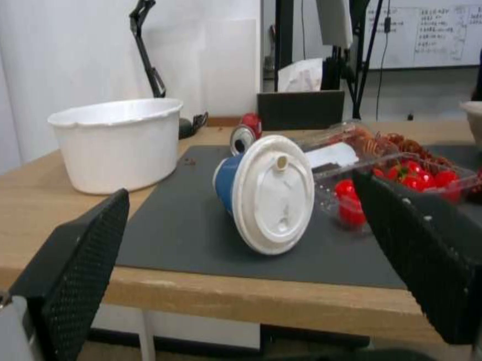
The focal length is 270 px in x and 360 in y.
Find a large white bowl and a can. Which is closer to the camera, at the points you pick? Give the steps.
Large white bowl: at (117, 144), depth ~ 39.1 cm
Can: at (263, 184), depth ~ 25.0 cm
Depths: 25.0 < 39.1
Closer to the camera: can
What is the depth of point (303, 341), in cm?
115.1
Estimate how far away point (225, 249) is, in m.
0.287
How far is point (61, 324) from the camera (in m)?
0.070
